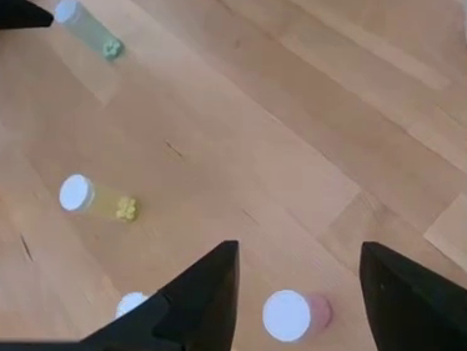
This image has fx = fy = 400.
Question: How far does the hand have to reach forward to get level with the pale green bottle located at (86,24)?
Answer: The forward distance from the fingertips along the gripper's axis to the pale green bottle located at (86,24) is 0.291 m.

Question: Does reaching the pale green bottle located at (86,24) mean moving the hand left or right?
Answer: To grasp the pale green bottle located at (86,24), the jaws have to slide left.

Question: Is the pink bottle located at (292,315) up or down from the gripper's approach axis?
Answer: To aim directly at the pink bottle located at (292,315), the end effector must shift, in its own frame, down.

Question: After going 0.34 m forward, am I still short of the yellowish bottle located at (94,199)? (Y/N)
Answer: N

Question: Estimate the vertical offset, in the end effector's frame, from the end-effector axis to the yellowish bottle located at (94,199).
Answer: For the arm to point straight at the yellowish bottle located at (94,199), its up/down shift in the gripper's own frame is 0.049 m down.

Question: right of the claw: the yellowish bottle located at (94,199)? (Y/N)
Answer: N

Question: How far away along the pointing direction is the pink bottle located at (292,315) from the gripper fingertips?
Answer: The pink bottle located at (292,315) lies ahead of the gripper tips, along the gripper axis, by 0.078 m.

